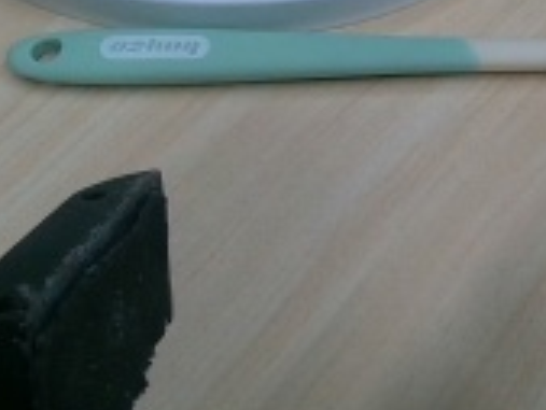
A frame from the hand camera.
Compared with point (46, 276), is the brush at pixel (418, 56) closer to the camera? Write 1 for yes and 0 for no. 0
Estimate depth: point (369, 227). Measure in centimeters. The distance between the lens and point (369, 227) is 15.2 centimeters.
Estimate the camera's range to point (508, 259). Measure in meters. Point (508, 259) has a depth from the camera of 0.148 meters.
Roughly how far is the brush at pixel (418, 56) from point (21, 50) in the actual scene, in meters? The Euclidean distance from the brush at pixel (418, 56) to point (21, 50) measures 0.092 meters.
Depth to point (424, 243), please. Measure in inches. From where the picture was taken, point (424, 243) is about 5.9 inches away.
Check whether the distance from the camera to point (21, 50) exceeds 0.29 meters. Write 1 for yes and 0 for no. 0
